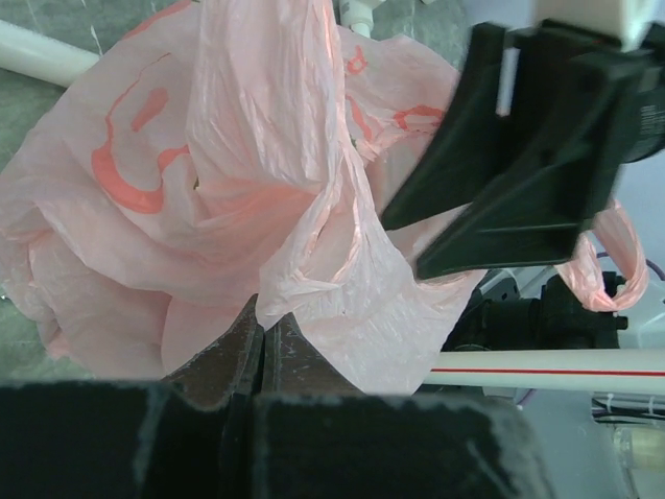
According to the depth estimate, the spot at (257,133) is 0.126 m from the camera.
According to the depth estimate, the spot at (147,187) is 0.157 m from the camera.
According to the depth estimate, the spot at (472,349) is 0.532 m from the camera.
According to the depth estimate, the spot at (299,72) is 0.123 m from the camera.
